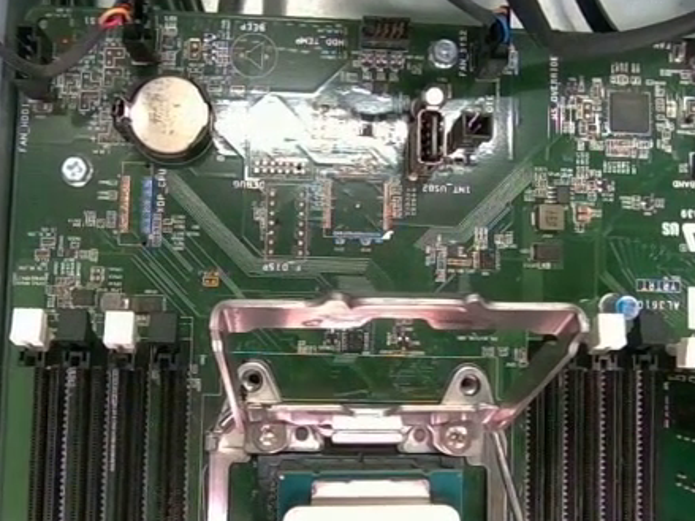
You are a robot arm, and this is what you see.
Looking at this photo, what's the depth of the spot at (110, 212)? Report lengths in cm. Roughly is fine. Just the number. 16
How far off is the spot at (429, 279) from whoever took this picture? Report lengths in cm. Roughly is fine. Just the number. 17
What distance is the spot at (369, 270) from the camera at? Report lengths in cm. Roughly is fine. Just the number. 16
